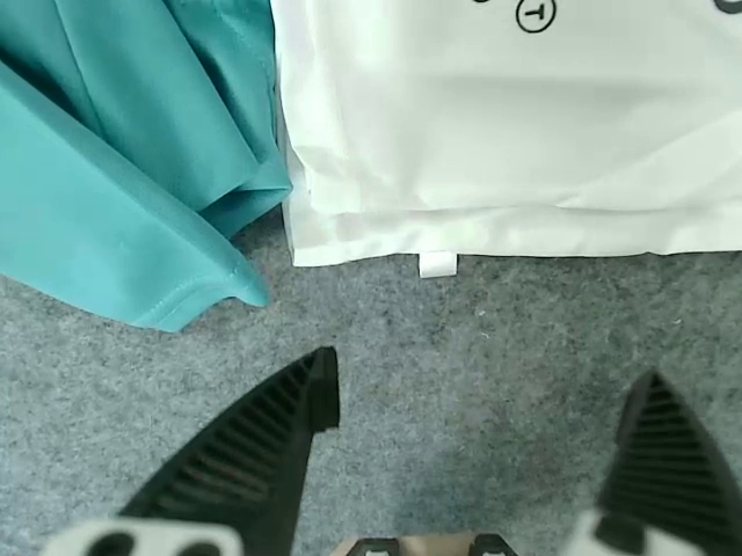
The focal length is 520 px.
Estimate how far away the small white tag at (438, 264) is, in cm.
19.7
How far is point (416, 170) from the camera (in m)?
0.172
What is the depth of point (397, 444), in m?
0.226
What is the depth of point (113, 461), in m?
0.229
